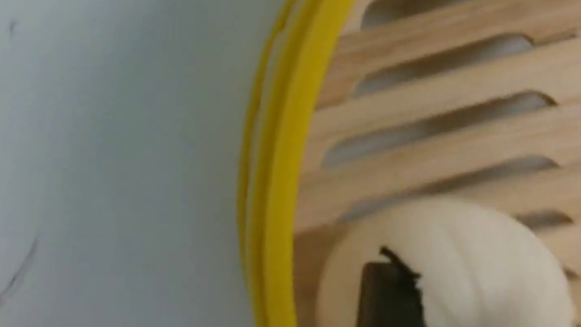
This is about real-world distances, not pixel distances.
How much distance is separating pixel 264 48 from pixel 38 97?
0.192 ft

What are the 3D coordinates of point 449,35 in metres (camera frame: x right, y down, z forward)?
(0.035, -0.028, 0.165)

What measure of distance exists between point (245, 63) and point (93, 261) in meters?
0.065

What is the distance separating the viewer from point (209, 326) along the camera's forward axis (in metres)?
0.198

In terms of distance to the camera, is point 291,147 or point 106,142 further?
point 106,142

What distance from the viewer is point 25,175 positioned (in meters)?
0.186

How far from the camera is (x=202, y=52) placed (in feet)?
0.608

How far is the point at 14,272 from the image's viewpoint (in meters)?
0.190

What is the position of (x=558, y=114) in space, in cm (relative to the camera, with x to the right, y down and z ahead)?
(6.0, -1.1, 17.1)

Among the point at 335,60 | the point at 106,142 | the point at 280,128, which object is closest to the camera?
the point at 280,128

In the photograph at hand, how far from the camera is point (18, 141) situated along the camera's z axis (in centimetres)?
18.4

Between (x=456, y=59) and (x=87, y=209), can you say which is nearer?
(x=456, y=59)

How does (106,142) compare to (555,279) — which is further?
(106,142)

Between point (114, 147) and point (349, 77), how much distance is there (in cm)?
6.4

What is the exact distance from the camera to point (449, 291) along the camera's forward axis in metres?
0.136

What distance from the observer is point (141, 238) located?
0.629 ft

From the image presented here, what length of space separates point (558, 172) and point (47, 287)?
129 mm

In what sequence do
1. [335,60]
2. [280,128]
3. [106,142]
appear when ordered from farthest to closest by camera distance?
[106,142]
[335,60]
[280,128]

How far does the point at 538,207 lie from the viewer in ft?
0.570

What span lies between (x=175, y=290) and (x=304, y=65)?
9.2cm

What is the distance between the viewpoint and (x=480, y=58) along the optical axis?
0.167m

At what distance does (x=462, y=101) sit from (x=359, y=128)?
0.024m

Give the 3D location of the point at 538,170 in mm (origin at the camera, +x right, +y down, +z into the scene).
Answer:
(56, 1, 172)
